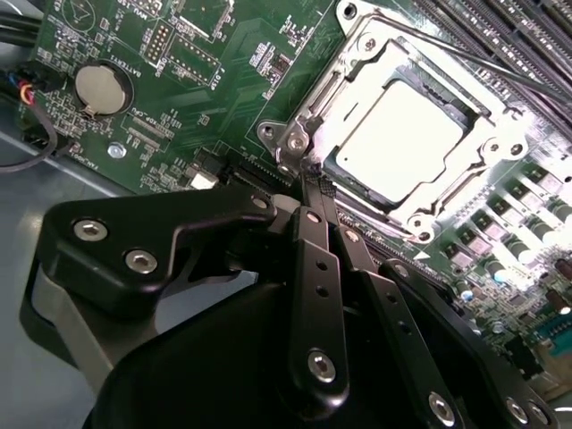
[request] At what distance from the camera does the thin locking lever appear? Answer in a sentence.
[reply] From where the picture was taken, the thin locking lever is about 5.4in away.
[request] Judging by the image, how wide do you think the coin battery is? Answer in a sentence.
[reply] The width of the coin battery is 0.9in.
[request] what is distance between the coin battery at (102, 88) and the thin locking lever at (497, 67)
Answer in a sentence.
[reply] The distance of the coin battery from the thin locking lever is about 6.2in.
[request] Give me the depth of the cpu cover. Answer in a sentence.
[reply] The distance between the lens and the cpu cover is 5.3in.
